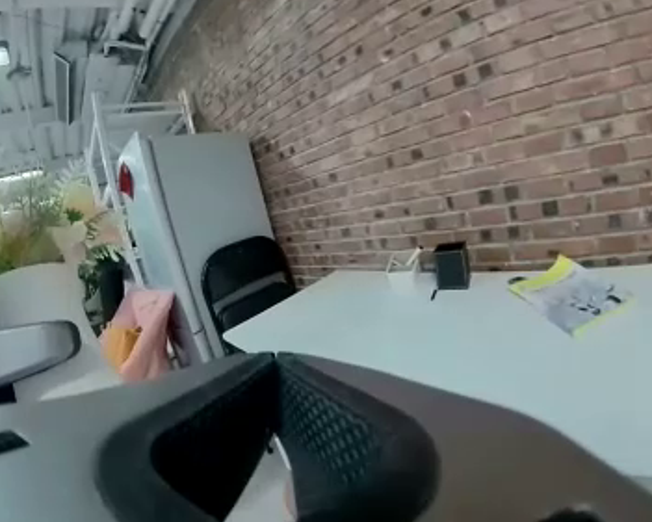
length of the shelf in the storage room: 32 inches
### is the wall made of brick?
yes, the wall is made of brick.

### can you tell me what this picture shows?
a tilted view past a gripper of a white table with a few small items on it, next to a brick wall, with a black chair, a tall pale cabinet-like unit and some flowers off to the left.

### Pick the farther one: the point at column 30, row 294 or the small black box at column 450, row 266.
small black box

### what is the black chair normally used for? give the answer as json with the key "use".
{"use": "sitting on"}

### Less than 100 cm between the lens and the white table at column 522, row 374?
Yes

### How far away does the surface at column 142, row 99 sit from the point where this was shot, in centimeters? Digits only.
209.0

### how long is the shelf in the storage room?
the shelf in the storage room is 32 inches long.

